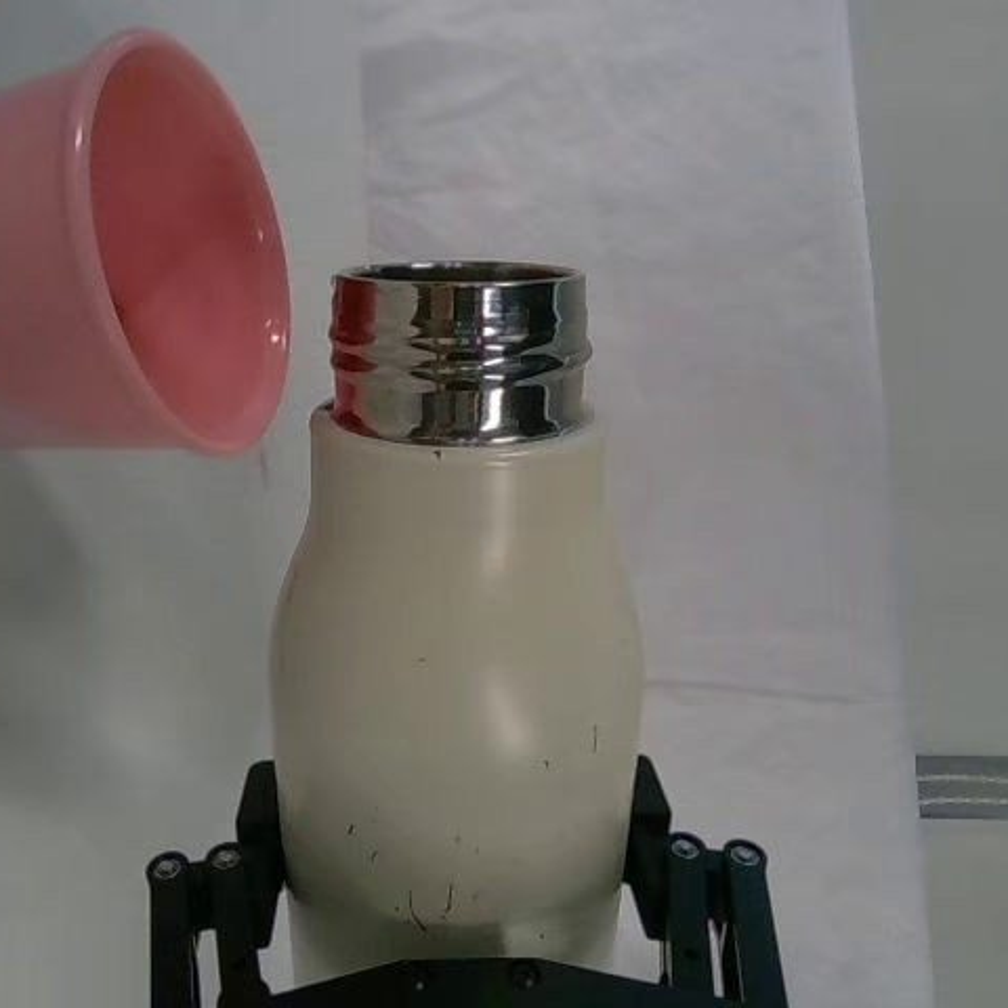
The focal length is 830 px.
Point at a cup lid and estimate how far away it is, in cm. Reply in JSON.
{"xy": [55, 253], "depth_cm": 10.8}
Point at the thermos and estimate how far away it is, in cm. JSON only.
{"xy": [454, 715], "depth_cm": 12.9}
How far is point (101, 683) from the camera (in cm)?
23.7
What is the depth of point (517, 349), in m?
0.121
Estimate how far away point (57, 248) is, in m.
0.108
